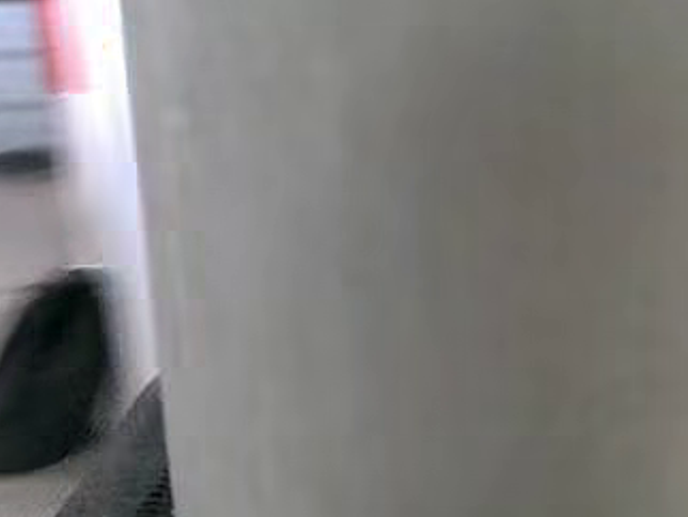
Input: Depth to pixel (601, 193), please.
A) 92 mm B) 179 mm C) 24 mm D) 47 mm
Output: D) 47 mm
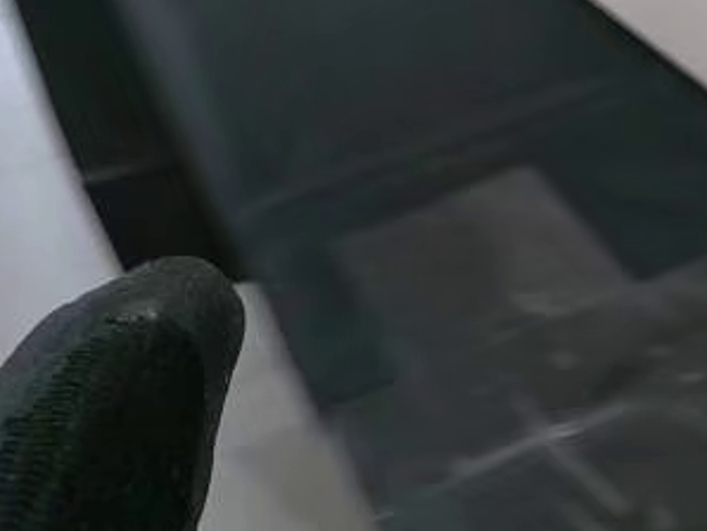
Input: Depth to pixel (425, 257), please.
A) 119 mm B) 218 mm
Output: B) 218 mm
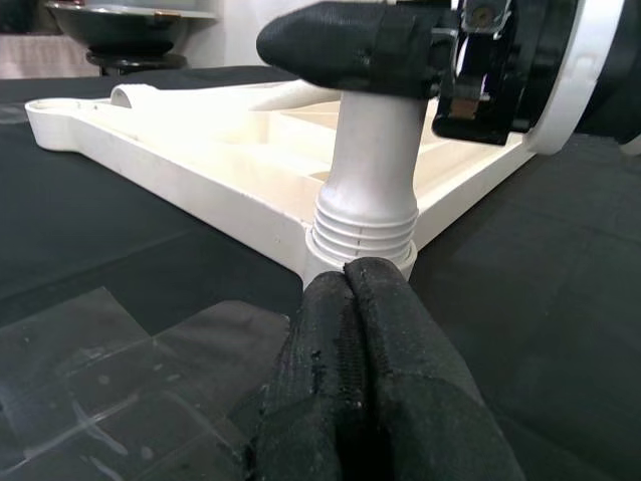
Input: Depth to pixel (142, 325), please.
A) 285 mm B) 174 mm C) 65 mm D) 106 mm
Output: B) 174 mm
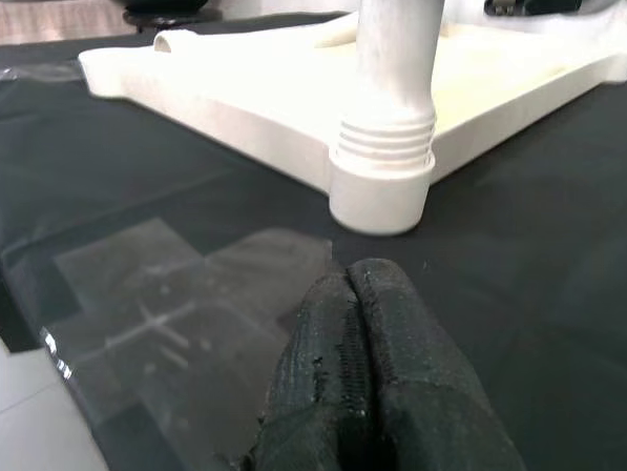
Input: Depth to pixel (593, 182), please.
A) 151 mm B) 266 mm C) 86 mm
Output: B) 266 mm
